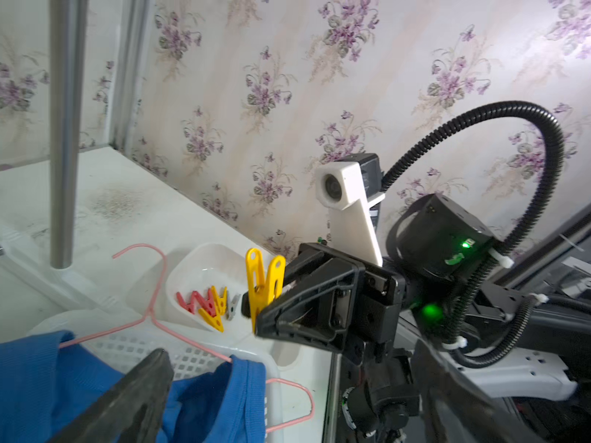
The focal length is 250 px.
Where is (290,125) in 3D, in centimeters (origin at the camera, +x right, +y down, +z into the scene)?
(-1.3, -21.5, 59.1)

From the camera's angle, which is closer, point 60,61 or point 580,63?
point 60,61

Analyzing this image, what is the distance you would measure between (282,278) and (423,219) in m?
0.143

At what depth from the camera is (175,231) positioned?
1.794 feet

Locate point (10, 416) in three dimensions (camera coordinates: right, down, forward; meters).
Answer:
(-0.204, 0.131, 0.177)

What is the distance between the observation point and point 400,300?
0.606 ft

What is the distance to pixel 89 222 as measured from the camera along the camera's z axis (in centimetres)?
45.9

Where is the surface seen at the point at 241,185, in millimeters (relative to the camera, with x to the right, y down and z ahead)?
(-151, -94, 683)

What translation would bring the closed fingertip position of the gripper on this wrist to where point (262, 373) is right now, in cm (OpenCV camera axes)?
(-4.0, 12.4, 21.0)

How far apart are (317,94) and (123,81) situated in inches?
18.85

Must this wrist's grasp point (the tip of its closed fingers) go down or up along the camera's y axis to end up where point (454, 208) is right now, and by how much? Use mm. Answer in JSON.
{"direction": "up", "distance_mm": 60}

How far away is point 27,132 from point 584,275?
1190 millimetres

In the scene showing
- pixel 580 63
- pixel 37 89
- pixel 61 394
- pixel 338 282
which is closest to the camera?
pixel 338 282

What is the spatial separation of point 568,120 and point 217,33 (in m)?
0.721

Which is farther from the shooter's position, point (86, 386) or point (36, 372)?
point (86, 386)

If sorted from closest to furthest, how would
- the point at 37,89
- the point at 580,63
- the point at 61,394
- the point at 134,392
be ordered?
the point at 134,392 → the point at 61,394 → the point at 580,63 → the point at 37,89

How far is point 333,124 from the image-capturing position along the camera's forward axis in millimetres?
570

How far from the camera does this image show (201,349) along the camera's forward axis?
0.974 feet

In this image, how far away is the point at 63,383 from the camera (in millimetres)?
235

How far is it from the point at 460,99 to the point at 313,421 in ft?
2.044

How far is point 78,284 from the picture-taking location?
1.107 feet

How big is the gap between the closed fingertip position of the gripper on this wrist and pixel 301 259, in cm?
11.1

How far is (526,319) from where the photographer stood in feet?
0.834

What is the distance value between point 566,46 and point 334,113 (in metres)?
0.407

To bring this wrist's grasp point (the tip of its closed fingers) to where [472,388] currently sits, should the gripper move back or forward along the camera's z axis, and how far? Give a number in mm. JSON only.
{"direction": "back", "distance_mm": 25}

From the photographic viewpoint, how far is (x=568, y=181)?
50.7 centimetres

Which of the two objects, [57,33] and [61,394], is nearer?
[57,33]
